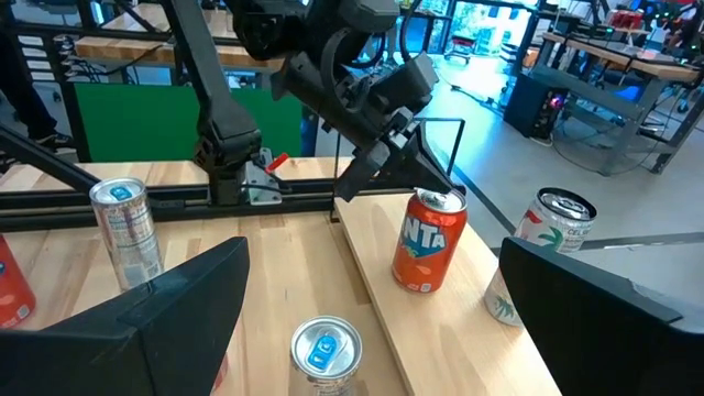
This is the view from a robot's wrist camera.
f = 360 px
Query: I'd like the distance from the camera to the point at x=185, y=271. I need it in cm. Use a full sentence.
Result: Relative to the camera, the point at x=185, y=271 sits at a depth of 8.0 cm.
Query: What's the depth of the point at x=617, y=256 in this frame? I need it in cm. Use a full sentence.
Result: From where the picture was taken, the point at x=617, y=256 is about 198.6 cm away.
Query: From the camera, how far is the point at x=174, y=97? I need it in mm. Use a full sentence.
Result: The depth of the point at x=174, y=97 is 1326 mm.
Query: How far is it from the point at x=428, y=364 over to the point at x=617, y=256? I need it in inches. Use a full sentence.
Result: The distance separating the point at x=428, y=364 and the point at x=617, y=256 is roughly 85.6 in.
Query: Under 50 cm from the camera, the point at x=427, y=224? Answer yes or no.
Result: yes
